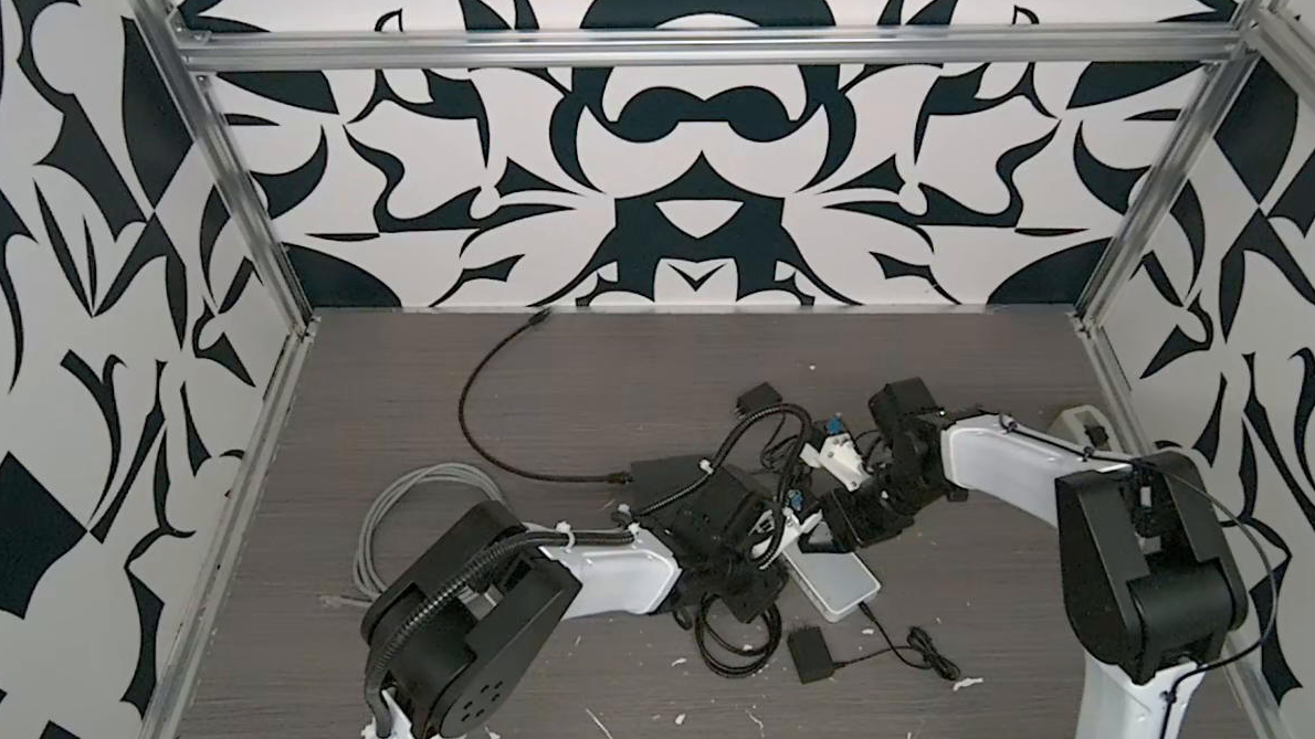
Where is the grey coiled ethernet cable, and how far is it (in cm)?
(385, 498), 101.6 cm
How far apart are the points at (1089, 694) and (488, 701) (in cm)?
42.9
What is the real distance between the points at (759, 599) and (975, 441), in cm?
28.0
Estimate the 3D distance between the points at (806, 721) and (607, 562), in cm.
38.0
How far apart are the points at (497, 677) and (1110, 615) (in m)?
0.395
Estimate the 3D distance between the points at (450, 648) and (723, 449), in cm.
34.9
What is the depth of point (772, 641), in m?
0.907
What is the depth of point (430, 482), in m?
1.035
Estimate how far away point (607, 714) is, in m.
0.870
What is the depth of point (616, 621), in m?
0.935
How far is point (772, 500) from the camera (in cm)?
79.8
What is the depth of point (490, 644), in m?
0.514
